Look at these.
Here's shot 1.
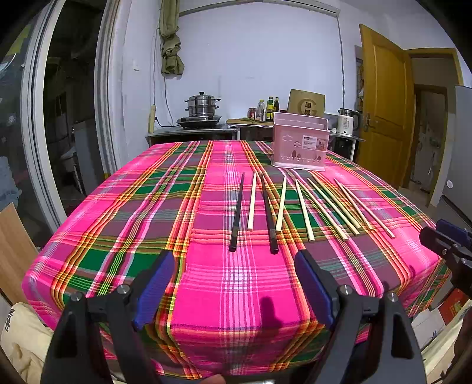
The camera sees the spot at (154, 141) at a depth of 135.8 cm.
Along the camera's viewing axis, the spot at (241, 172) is 40.1 cm out.
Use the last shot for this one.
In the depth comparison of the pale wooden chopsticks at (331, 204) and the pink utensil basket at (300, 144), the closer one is the pale wooden chopsticks.
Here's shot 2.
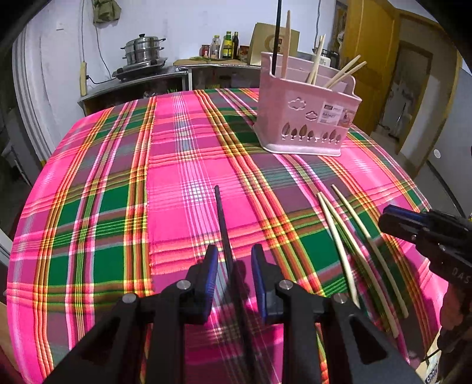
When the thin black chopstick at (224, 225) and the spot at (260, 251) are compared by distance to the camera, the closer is the spot at (260, 251).
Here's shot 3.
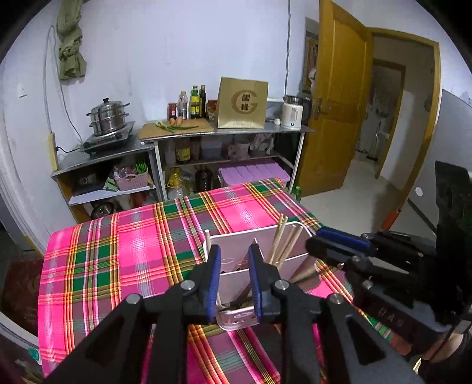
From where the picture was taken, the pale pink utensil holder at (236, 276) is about 21.7 cm away.
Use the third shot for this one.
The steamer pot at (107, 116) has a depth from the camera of 80.0 cm.
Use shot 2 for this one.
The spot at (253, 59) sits 86.3 cm from the camera.
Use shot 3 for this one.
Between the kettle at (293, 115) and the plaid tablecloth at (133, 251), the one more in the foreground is the plaid tablecloth.
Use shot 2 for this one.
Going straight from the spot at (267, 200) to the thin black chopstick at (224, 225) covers 5.4 cm.
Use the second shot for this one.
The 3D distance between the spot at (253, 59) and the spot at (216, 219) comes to 114.9 cm.
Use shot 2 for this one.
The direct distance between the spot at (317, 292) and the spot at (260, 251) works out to 7.4 cm.
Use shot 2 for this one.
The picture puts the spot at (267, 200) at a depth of 19.0 cm.
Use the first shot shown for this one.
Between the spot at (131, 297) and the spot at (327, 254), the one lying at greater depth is the spot at (327, 254).
